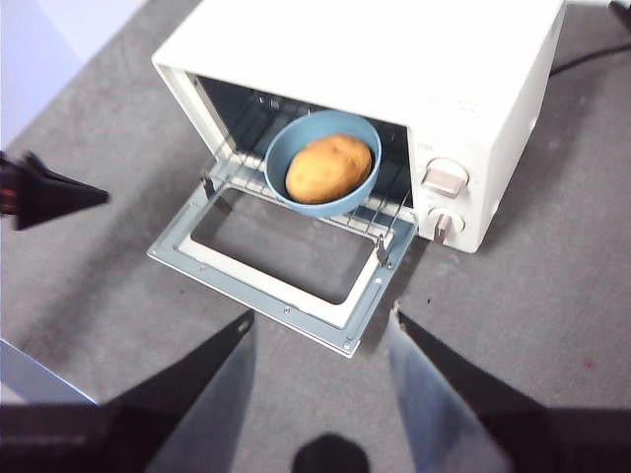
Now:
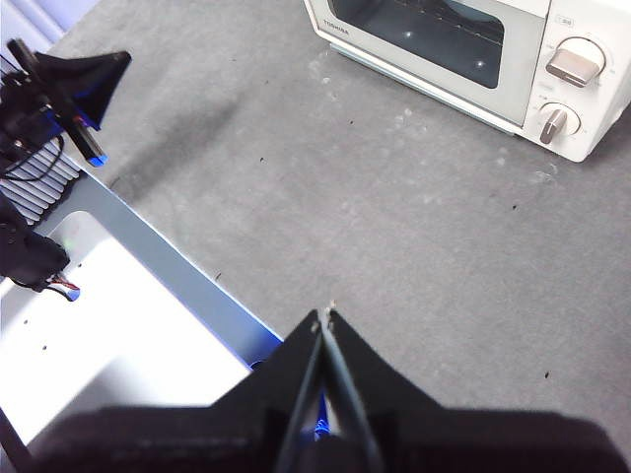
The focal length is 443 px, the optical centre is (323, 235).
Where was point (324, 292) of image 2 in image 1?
[264, 424]
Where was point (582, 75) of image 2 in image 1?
[452, 188]
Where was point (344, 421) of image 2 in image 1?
on the gripper
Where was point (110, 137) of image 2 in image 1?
[21, 295]
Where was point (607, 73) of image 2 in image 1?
[473, 183]
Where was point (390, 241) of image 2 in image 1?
[322, 356]
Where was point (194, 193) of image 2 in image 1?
[114, 340]
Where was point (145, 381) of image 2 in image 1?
out of view
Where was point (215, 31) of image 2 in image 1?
[122, 171]
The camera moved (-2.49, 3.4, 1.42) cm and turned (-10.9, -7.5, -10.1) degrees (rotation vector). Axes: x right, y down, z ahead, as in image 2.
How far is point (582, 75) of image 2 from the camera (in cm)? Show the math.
In image 1: (452, 188)
Lens distortion: small
Without the rotation = (452, 188) rotated by (10.9, 7.5, 10.1) degrees = (538, 127)
Disparity in y = 127 − 75 = 52 px
Pixels from centre = 127 − 235 = -108 px
Depth = (focal length × move down − pixels from centre × move ahead) / disparity = (443 × 3.4 − (-108) × 1.42) / 52 = (1506.2 − (-153.36)) / 52 = 1659.56 / 52 = 31.9 cm
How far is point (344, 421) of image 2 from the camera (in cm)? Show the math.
In image 1: it moves with the camera, so can't triangulate
Estimated depth ≈ 9.4 cm
